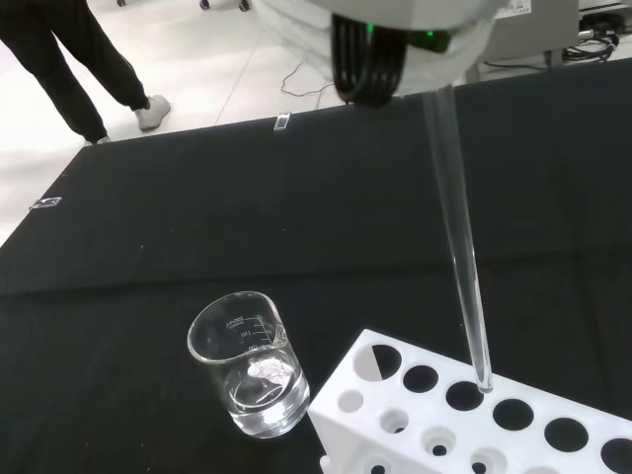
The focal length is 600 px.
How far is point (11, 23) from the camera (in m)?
2.046
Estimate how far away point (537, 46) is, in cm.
228.5
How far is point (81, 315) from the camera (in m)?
0.648
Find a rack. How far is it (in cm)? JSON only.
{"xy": [454, 425], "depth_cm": 34.1}
